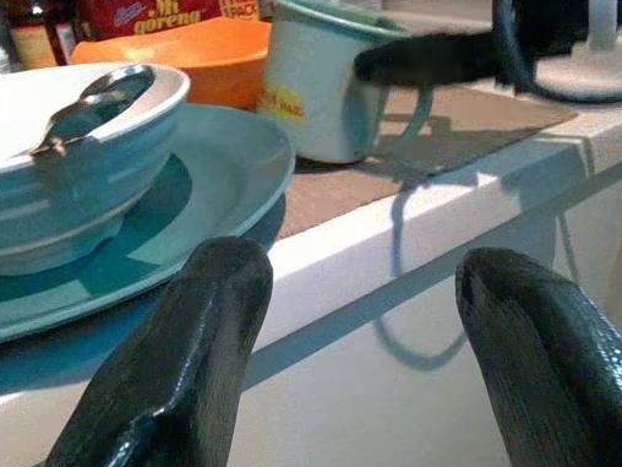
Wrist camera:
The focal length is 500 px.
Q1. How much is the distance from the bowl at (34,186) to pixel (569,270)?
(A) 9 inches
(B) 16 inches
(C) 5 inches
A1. B

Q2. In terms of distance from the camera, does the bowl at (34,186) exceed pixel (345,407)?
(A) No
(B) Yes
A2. A

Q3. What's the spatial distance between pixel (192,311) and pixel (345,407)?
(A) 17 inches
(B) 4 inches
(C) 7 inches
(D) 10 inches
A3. D

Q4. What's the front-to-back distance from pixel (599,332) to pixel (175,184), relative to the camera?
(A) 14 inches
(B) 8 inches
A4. B

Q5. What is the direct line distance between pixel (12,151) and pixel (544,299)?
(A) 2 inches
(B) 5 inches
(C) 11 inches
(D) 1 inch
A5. C

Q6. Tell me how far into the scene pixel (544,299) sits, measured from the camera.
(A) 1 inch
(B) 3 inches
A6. B

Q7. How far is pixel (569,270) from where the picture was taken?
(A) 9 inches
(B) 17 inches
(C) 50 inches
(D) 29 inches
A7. B

